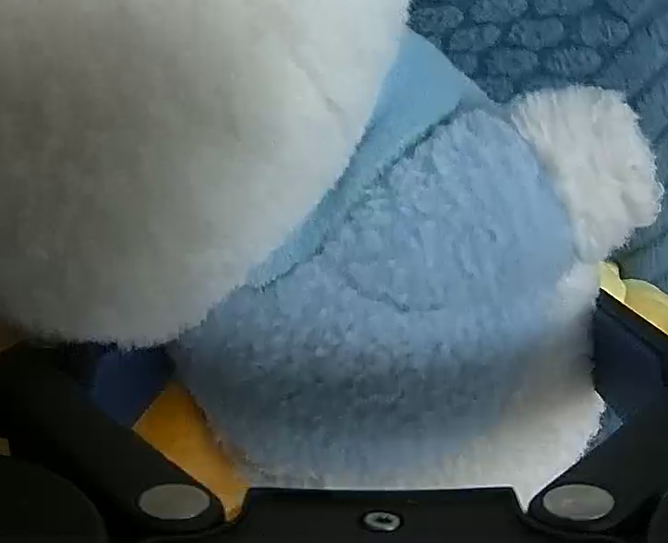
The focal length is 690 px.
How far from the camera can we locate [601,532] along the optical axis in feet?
0.193

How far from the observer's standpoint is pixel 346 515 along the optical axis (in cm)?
6.5

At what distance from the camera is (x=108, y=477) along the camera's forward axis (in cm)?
6.9

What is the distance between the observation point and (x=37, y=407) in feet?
0.272

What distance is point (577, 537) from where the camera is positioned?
2.30 inches

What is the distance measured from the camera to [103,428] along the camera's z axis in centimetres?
7.9

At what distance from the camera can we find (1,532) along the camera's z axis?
0.184 feet

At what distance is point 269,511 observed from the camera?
0.066 m

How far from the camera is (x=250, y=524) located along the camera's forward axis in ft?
0.210
